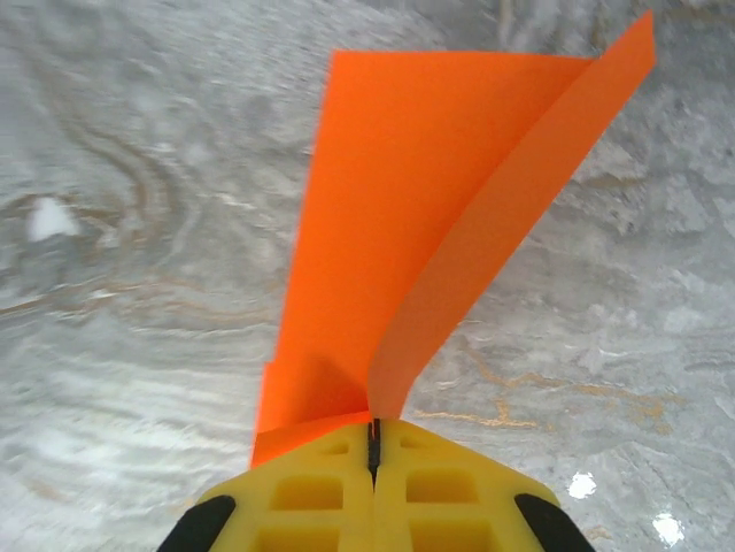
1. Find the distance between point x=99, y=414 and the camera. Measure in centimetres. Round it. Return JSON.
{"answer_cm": 18}
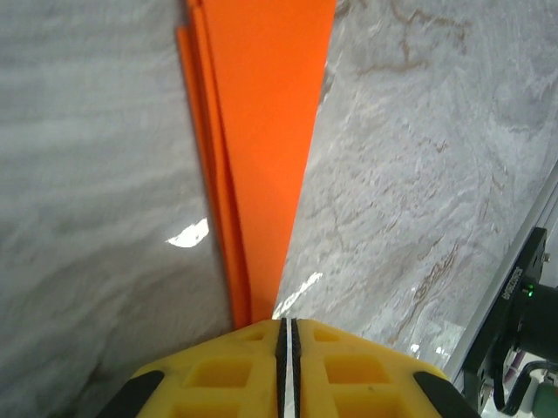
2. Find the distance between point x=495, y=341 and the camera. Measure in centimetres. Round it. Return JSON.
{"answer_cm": 27}
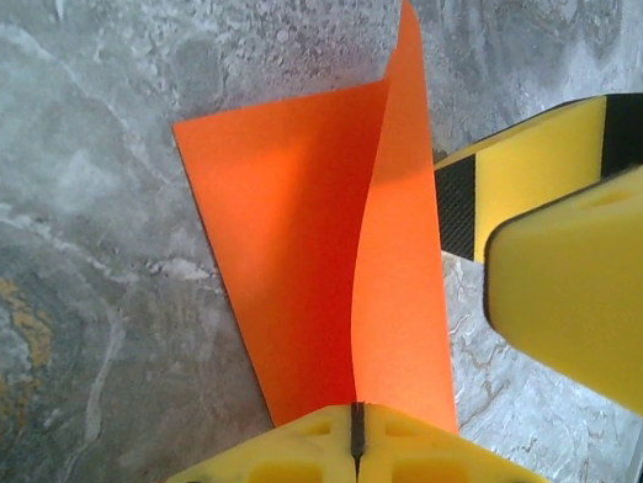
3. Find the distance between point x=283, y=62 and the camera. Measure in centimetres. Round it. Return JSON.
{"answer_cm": 10}
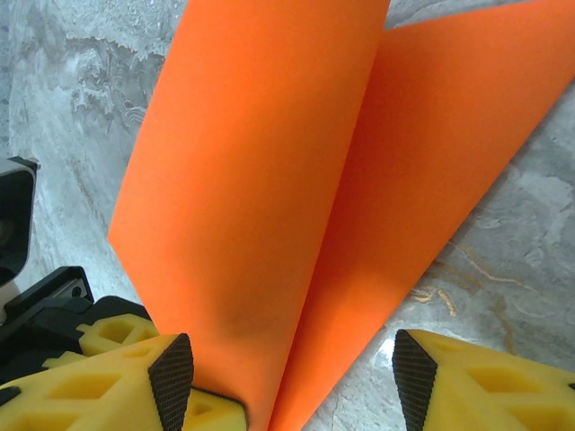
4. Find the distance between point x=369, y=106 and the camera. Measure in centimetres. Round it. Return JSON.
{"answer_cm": 11}
